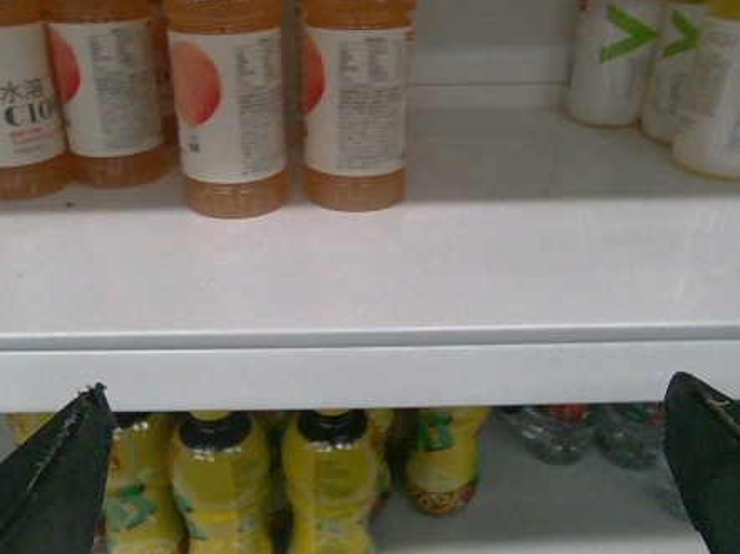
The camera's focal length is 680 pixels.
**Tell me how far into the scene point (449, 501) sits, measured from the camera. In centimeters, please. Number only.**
57

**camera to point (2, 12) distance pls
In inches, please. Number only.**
14

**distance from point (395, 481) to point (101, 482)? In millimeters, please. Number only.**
543

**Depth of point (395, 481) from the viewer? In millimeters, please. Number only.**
610

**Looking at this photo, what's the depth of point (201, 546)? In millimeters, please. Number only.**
456

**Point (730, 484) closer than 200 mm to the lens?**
yes

